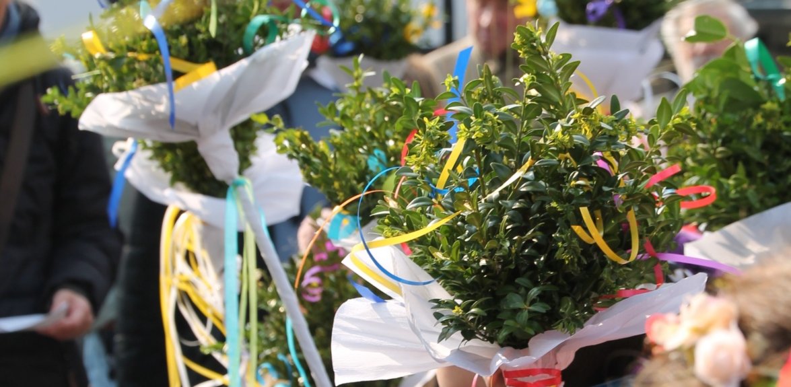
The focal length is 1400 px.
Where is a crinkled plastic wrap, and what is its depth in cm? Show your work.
Position in the image: (213, 128)
Edge pixels: (81, 128), (293, 90)
Span in pixels = √((293 - 81)² + (128 - 90)²) = 215 px
True span ≈ 26.5 cm
Depth = focal length · true span / span in pixels = 1400 · 26.5 / 215 = 172.6 cm
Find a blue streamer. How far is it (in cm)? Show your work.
Position in the image: (366, 244)
Edge pixels: (366, 184), (396, 281)
Span in pixels = √((396 - 366)² + (281 - 184)²) = 102 px
True span ≈ 9.7 cm
Depth = focal length · true span / span in pixels = 1400 · 9.7 / 102 = 133.1 cm
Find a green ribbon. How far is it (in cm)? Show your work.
Position in the image: (767, 65)
Edge pixels: (748, 40), (785, 99)
Span in pixels = √((785 - 748)² + (99 - 40)²) = 70 px
True span ≈ 8.1 cm
Depth = focal length · true span / span in pixels = 1400 · 8.1 / 70 = 162.0 cm
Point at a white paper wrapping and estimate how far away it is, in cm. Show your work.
Position in the image: (417, 329)
Edge pixels: (332, 332), (702, 288)
Span in pixels = √((702 - 332)² + (332 - 288)²) = 373 px
True span ≈ 36.1 cm
Depth = focal length · true span / span in pixels = 1400 · 36.1 / 373 = 135.5 cm
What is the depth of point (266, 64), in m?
1.724
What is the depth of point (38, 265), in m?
2.133
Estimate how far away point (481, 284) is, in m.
1.335
